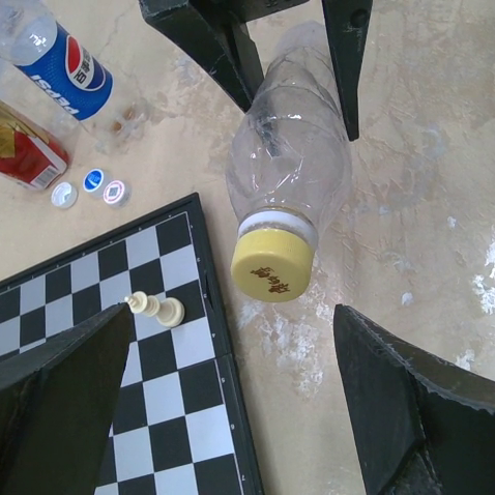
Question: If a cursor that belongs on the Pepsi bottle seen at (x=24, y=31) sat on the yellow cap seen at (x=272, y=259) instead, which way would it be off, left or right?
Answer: Right

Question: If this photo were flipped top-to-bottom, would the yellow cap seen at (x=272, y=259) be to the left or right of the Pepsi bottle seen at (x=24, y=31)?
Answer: Right

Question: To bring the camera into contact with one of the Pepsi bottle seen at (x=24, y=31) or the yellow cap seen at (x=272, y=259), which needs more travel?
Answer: The Pepsi bottle

